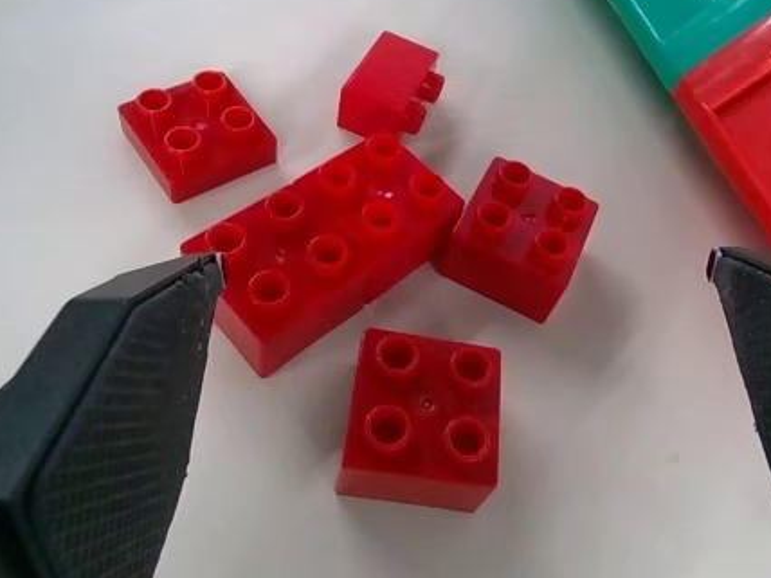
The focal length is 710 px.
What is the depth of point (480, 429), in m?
0.142
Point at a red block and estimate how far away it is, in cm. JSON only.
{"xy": [422, 443], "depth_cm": 14.0}
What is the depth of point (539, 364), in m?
0.182
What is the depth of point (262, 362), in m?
0.154
